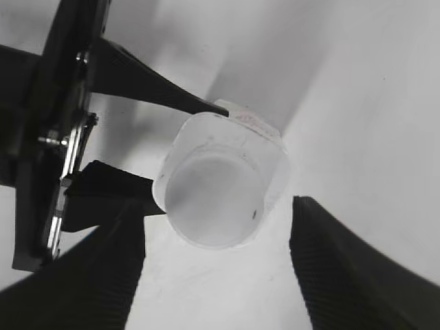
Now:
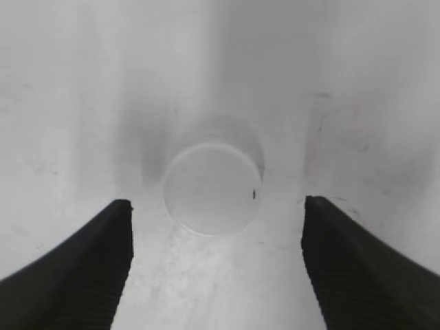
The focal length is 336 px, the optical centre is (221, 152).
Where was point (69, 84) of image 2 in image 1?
[335, 173]
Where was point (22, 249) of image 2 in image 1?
[259, 242]
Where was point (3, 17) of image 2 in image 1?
[321, 129]
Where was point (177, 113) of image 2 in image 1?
[383, 209]
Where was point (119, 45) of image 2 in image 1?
[372, 166]
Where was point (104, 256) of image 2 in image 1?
on the gripper
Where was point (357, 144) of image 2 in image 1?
out of view
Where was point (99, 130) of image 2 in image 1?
[337, 200]
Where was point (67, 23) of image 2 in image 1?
[353, 145]
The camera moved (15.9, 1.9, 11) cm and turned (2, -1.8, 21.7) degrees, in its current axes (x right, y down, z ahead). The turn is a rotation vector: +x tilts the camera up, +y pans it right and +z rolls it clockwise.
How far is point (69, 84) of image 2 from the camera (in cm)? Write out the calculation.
In image 1: (335, 173)
Lens distortion: small
Corrected for the turn = (335, 173) rotated by (-2, 1.8, -21.7) degrees = (349, 139)
Parallax in x = 349 − 69 = 280 px
Pixels from centre = 349 − 221 = 128 px
Depth = (focal length × move right − pixels from centre × move ahead) ÷ parallax = (336 × 15.9 − 128 × 11) ÷ 280 = (5342.4 − 1408) ÷ 280 = 3934.4 ÷ 280 = 14.1 cm
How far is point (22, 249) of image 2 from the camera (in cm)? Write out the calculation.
In image 1: (259, 242)
Lens distortion: small
Corrected for the turn = (259, 242) rotated by (-2, 1.8, -21.7) degrees = (303, 232)
Parallax in x = 303 − 22 = 281 px
Pixels from centre = 303 − 221 = 82 px
Depth = (focal length × move right − pixels from centre × move ahead) ÷ parallax = (336 × 15.9 − 82 × 11) ÷ 281 = (5342.4 − 902) ÷ 281 = 4440.4 ÷ 281 = 15.8 cm
